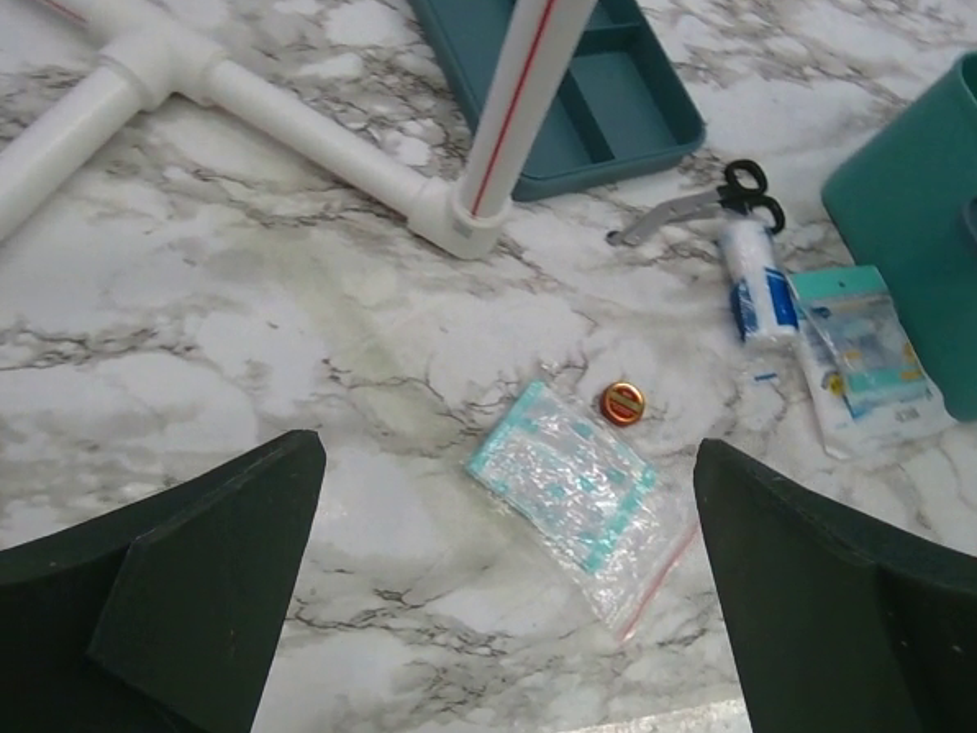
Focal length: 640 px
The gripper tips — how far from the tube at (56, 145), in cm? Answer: 30.1cm
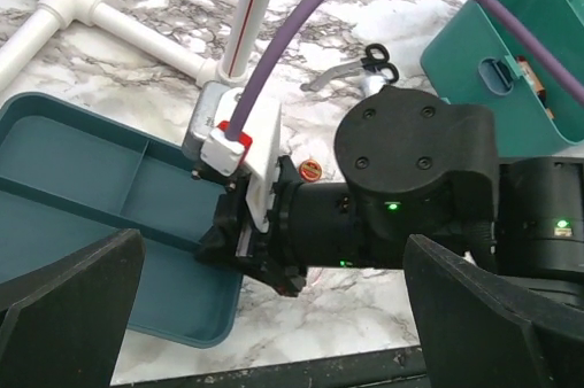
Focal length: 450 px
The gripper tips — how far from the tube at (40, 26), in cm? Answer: 42.5cm
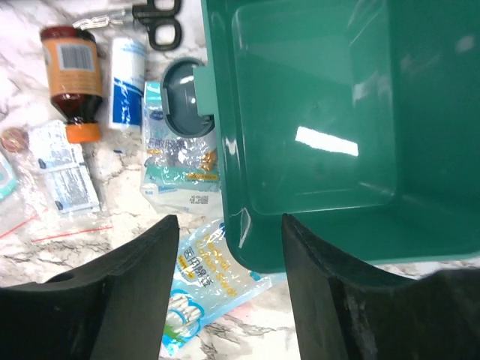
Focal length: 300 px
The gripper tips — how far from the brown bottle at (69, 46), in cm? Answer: 22.4cm
